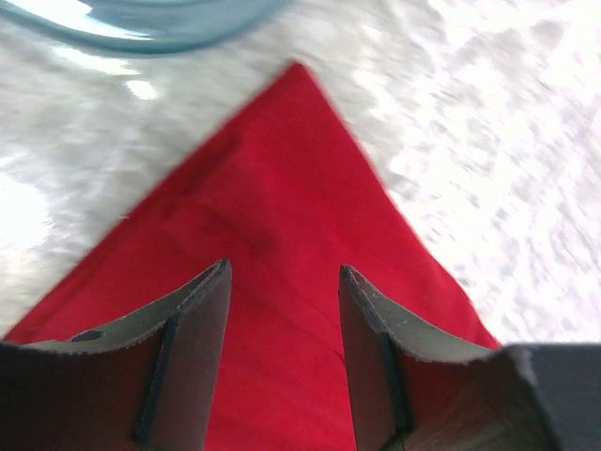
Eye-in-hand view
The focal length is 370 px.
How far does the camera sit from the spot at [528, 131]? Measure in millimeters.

342 millimeters

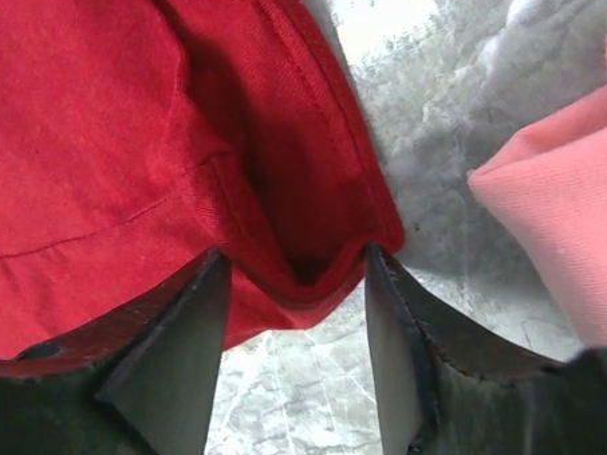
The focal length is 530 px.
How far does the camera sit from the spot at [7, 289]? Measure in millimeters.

240 millimeters

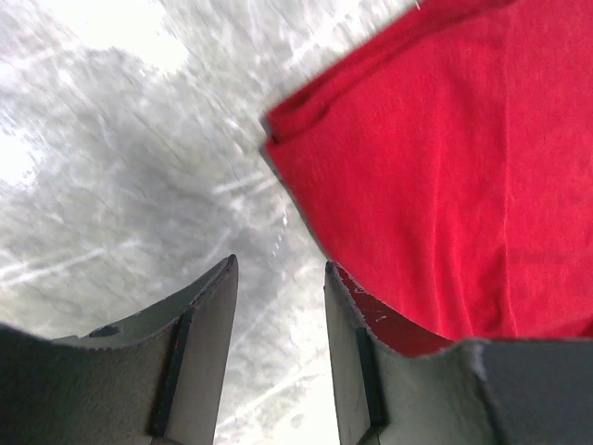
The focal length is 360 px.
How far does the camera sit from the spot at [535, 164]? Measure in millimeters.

253 millimeters

